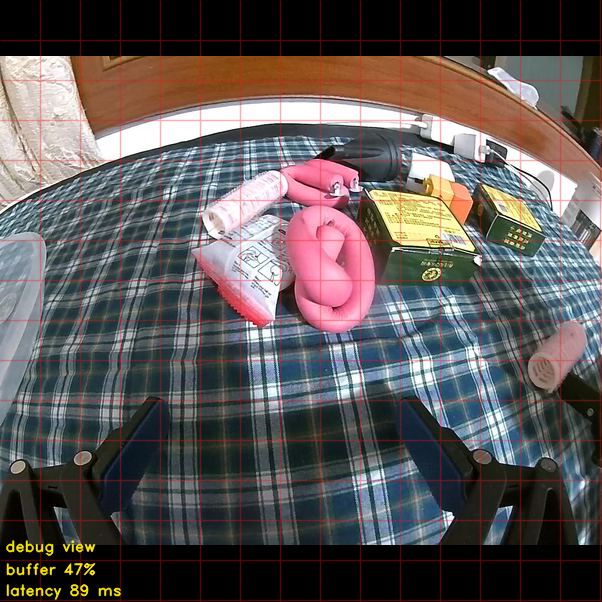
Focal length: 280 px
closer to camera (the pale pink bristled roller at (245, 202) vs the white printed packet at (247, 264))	white printed packet
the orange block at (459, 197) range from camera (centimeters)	19.4
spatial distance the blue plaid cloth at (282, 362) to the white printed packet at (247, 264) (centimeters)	5.0
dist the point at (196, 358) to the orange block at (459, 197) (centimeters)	23.0
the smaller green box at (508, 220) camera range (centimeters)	18.8
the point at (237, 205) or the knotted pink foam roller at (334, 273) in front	knotted pink foam roller at (334, 273)
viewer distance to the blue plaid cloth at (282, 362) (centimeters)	12.7
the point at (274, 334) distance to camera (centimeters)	13.7
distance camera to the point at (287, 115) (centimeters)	34.4
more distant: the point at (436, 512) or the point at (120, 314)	point at (120, 314)
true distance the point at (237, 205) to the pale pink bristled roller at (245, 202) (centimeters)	0.6
